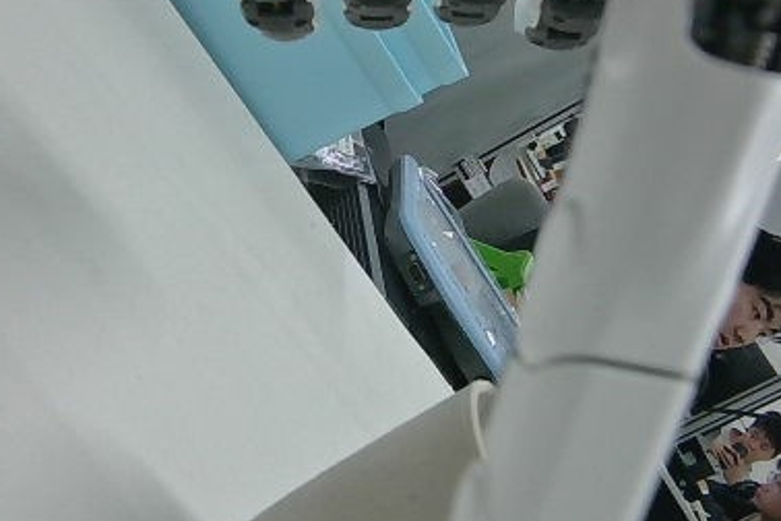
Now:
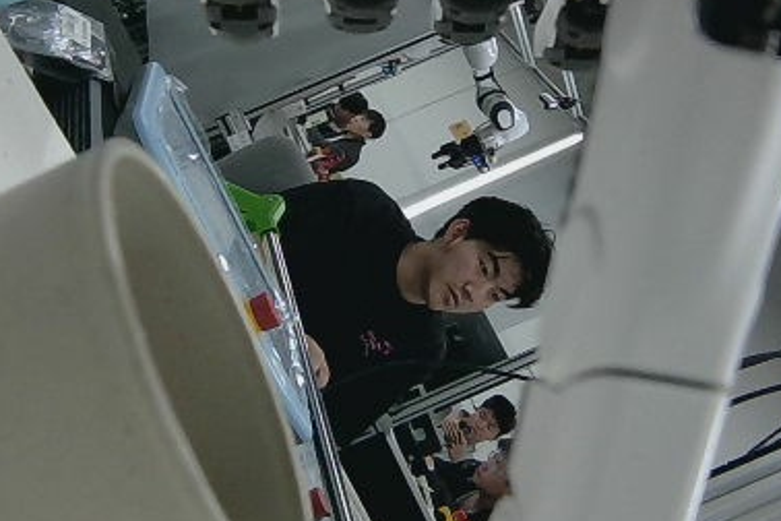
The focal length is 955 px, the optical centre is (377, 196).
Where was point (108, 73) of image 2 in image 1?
[371, 175]
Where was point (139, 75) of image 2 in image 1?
[396, 170]
